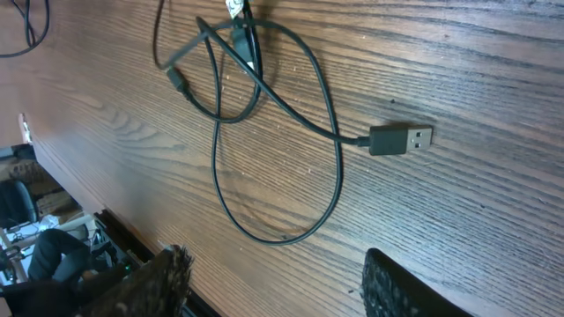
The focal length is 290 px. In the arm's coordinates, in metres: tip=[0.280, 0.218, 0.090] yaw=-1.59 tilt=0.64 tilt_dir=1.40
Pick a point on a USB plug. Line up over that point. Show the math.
USB plug: pixel (401, 139)
Where the gripper would land: (379, 171)
Offset right in the image ≈ 0.013 m
Offset up in the image ≈ 0.024 m
Image right, in the arm's axes = (cos(yaw), sin(yaw)) = (cos(-1.59), sin(-1.59)) = (-0.019, -1.000)
Image up, in the arm's axes = (-sin(yaw), cos(yaw)) = (1.000, -0.019)
Move = offset right × image right + offset up × image up = 0.013 × (-0.019, -1.000) + 0.024 × (1.000, -0.019) = (0.024, -0.013) m
Target = tip + move = (0.280, 0.218) + (0.024, -0.013) = (0.304, 0.205) m
Length of the move = √(0.024² + (-0.013)²) = 0.027 m
Lined up before moving (within 0.02 m)? 0.027 ≥ 0.02, so no
